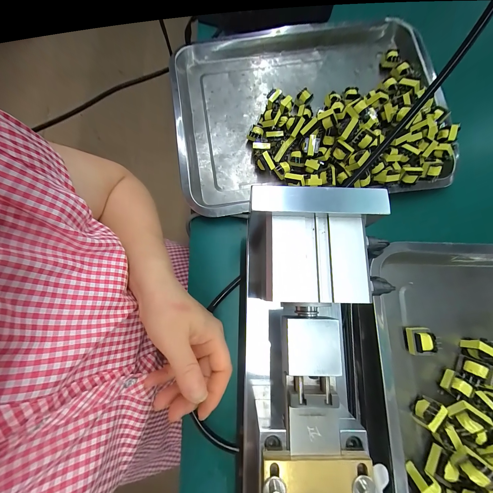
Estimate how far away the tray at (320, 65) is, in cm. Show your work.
Edge pixels: (174, 123), (435, 78)
Actual span ≈ 37.9 cm
Span in the image = √((435 - 174)² + (123 - 78)²) = 265 px
Focal length ≈ 220 px
Distance from the camera = focal length × actual span / span in the image = 220 × 37.9 / 265 = 31.5 cm
